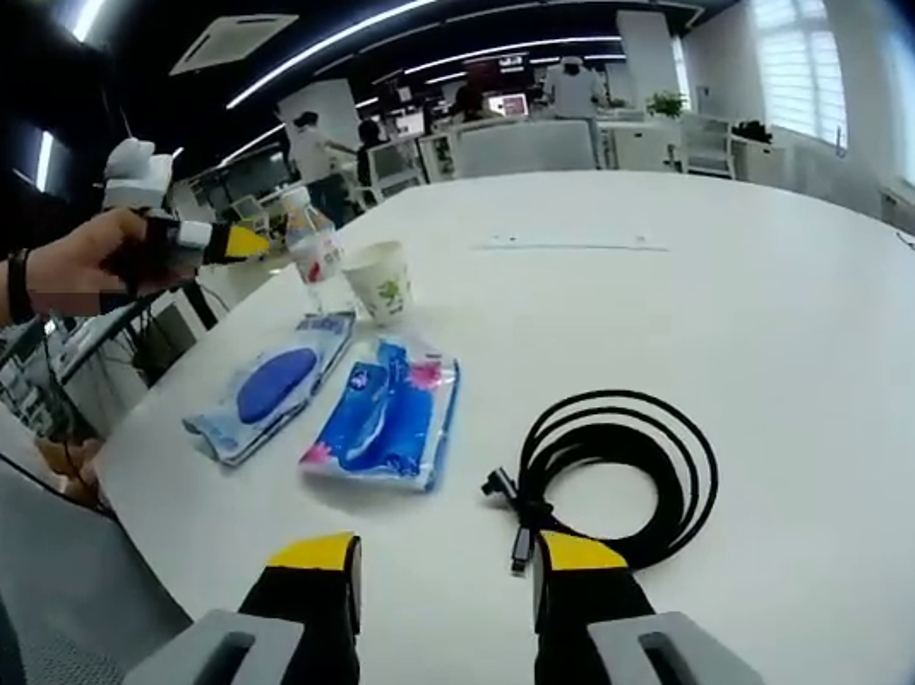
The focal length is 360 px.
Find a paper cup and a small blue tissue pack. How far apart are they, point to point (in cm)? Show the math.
Paper cup: at (376, 269), depth ≈ 35.9 cm
Small blue tissue pack: at (269, 393), depth ≈ 34.6 cm
Gap across the image ≈ 16.8 cm
Depth gap = 35.9 - 34.6 = 1.3 cm
Distance = √(gap across the image² + depth gap²) = √(16.8² + 1.3²) = 16.9 cm
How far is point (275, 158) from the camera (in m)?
4.183
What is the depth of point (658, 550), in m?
0.146
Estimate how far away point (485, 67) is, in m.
2.357
